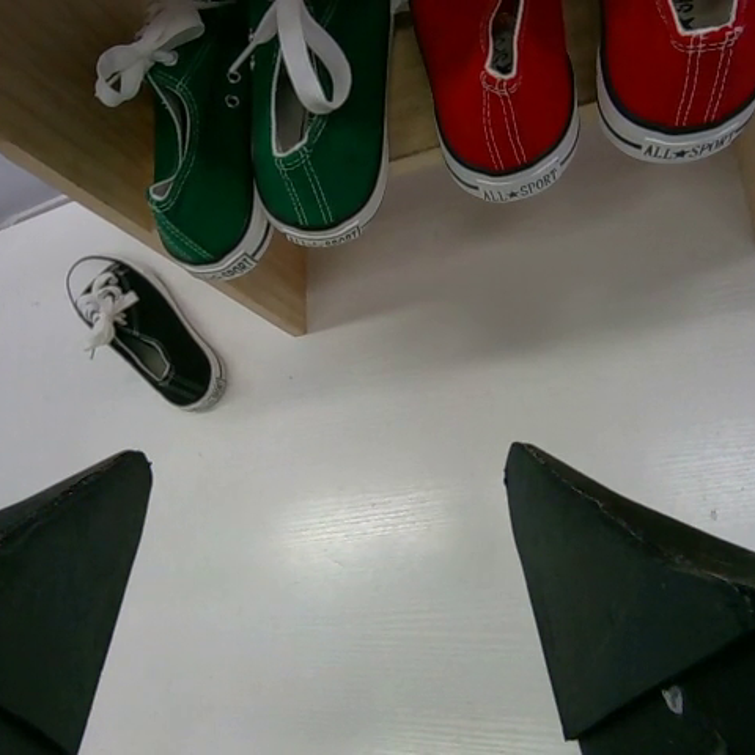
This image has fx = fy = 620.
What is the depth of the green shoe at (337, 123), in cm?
29.6
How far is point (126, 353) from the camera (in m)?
0.599
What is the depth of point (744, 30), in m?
0.211
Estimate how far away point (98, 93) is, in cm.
30.8
